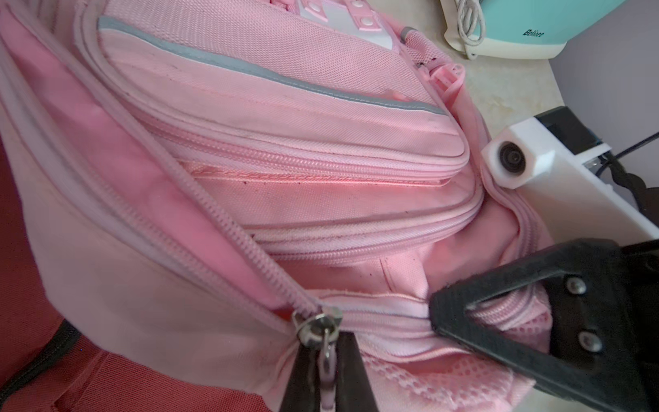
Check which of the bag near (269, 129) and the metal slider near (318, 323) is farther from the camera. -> the bag
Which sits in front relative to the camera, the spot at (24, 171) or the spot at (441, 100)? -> the spot at (24, 171)
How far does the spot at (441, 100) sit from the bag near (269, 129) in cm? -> 13 cm
